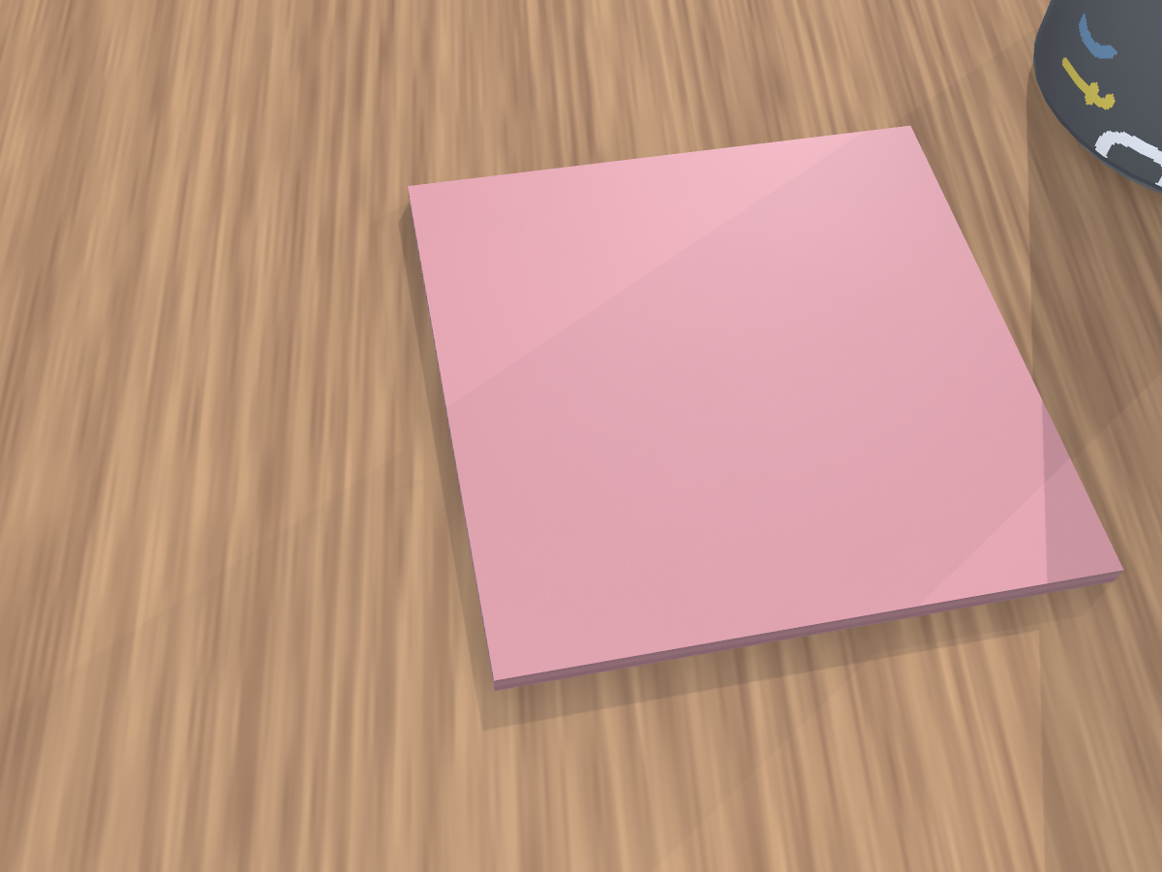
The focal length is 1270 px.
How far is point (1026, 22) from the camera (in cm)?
26.2
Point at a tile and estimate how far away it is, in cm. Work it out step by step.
Position in the image: (735, 405)
Edges: (450, 438), (1013, 340)
Size in the image = √((1013 − 450)² + (438 − 340)²) = 571 px
Physical size ≈ 9.5 cm
Depth = focal length × physical size / size in the image = 1270 × 9.5 / 571 = 21.1 cm
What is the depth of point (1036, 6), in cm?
26.5
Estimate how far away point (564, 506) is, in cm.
19.1
